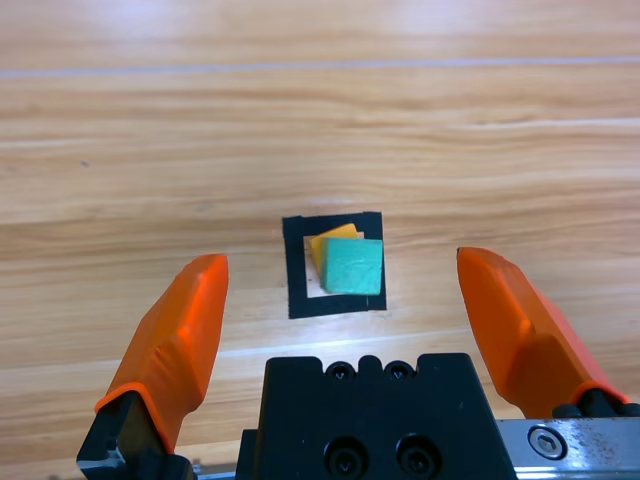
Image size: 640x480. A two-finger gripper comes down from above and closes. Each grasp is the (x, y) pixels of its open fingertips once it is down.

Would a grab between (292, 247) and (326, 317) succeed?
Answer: No

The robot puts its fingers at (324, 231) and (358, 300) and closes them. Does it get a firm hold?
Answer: Yes

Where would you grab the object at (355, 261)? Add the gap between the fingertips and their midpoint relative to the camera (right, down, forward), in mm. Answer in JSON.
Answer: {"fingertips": [[308, 263], [384, 264]], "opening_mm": 62, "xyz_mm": [22, 16, 314]}

